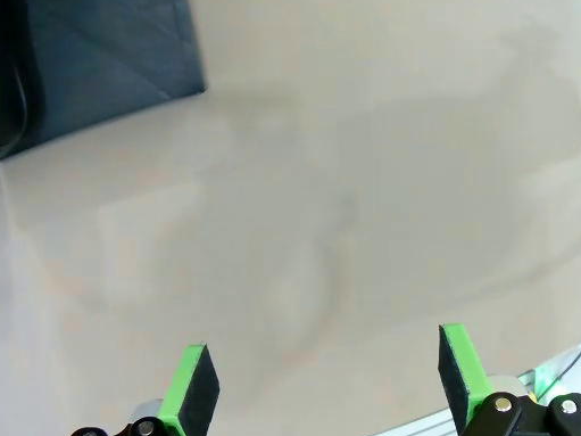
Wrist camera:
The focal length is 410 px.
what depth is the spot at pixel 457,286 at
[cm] 42.0 centimetres
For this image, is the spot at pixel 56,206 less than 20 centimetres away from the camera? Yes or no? no
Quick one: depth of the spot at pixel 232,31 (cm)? 34.8 centimetres
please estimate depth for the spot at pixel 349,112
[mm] 375 millimetres
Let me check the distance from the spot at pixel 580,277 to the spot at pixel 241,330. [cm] 43.7 centimetres
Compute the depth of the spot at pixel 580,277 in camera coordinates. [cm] 44.9 centimetres
